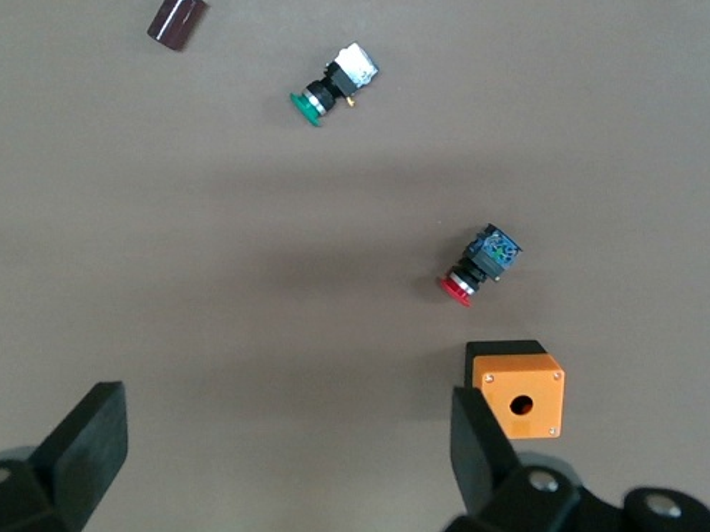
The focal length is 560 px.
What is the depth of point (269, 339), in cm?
56.6
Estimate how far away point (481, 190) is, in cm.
53.5
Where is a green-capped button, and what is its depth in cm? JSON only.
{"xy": [335, 86], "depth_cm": 49.0}
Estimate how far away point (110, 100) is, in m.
0.516
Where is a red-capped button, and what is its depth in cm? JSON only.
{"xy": [480, 263], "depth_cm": 52.3}
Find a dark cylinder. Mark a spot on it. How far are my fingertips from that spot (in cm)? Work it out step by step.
Where the fingertips would meet: pixel (293, 398), depth ≈ 16.4 cm
Dark cylinder: pixel (175, 15), depth ≈ 47.6 cm
Ahead = object depth − fingertip depth = 47.6 − 16.4 = 31.2 cm
Right of the fingertips ≈ -12.3 cm
Down from the fingertips ≈ -21.7 cm
Total distance = √(ahead² + right² + down²) = √(31.2² + (-12.3)² + (-21.7)²) = 39.9 cm
